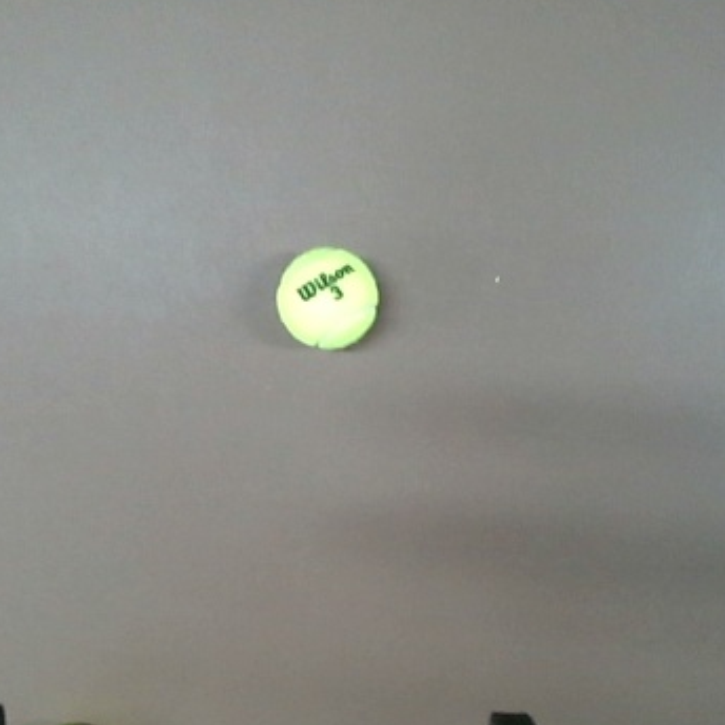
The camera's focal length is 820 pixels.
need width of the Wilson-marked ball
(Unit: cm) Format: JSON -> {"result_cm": 7.0}
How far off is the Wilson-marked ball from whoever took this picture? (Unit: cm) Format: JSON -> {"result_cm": 53.3}
